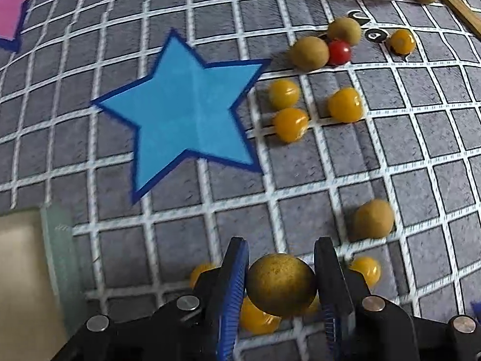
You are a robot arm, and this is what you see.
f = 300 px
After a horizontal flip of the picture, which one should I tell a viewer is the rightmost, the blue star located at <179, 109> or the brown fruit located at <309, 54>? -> the blue star
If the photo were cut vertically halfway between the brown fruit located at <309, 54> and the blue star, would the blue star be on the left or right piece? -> left
